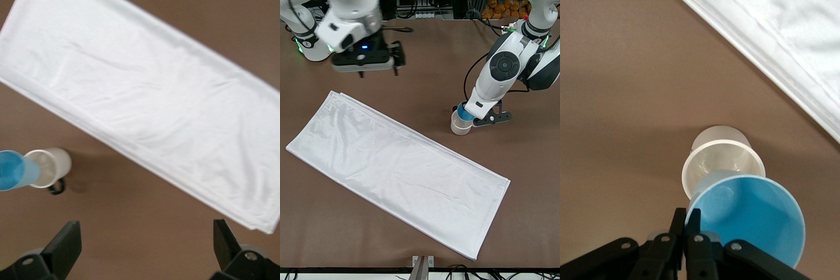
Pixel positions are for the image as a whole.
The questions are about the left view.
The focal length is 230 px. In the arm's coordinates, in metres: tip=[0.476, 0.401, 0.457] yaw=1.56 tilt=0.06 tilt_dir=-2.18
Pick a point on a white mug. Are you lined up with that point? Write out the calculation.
White mug: at (50, 167)
Spot straight below the gripper: (165, 149)
Error right in the image ≈ -0.271 m
Error up in the image ≈ -0.028 m
Image right, in the arm's axes = (cos(yaw), sin(yaw)) = (cos(1.56), sin(1.56)) = (0.011, 1.000)
Image up, in the arm's axes = (-sin(yaw), cos(yaw)) = (-1.000, 0.011)
Move = error right × image right + error up × image up = -0.271 × (0.011, 1.000) + (-0.028) × (-1.000, 0.011) = (0.025, -0.271) m
New position = tip + move = (0.476, 0.401) + (0.025, -0.271) = (0.501, 0.130) m
Length of the move = √(0.025² + (-0.271)²) = 0.272 m
Lined up (within 0.02 m)? 0.272 ≥ 0.02, so no
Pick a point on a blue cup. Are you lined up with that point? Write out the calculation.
Blue cup: at (6, 169)
Spot straight below the gripper: (165, 149)
Error right in the image ≈ -0.286 m
Error up in the image ≈ -0.008 m
Image right, in the arm's axes = (cos(yaw), sin(yaw)) = (cos(1.56), sin(1.56)) = (0.011, 1.000)
Image up, in the arm's axes = (-sin(yaw), cos(yaw)) = (-1.000, 0.011)
Move = error right × image right + error up × image up = -0.286 × (0.011, 1.000) + (-0.008) × (-1.000, 0.011) = (0.005, -0.286) m
New position = tip + move = (0.476, 0.401) + (0.005, -0.286) = (0.481, 0.115) m
Length of the move = √(0.005² + (-0.286)²) = 0.286 m
Lined up (within 0.02 m)? 0.286 ≥ 0.02, so no
